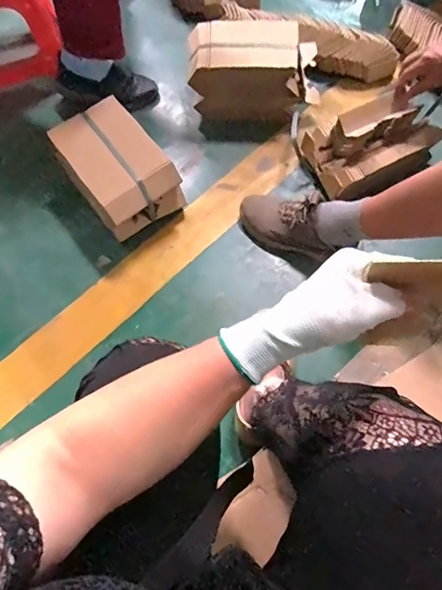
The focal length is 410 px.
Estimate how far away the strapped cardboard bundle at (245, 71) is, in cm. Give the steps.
Edges: (189, 53), (316, 53)
Real size: about 30.2 cm
Size in pixels = 316 - 189 = 127 px
Distance = focal length * real size / size in pixels = 410 * 30.2 / 127 = 97.5 cm
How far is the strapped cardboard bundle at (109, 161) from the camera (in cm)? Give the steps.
Edges: (79, 113), (156, 220)
Real size: about 26.8 cm
Size in pixels = sqrt((156 - 79)^2 + (220 - 113)^2) = 132 px
Distance = focal length * real size / size in pixels = 410 * 26.8 / 132 = 83.2 cm
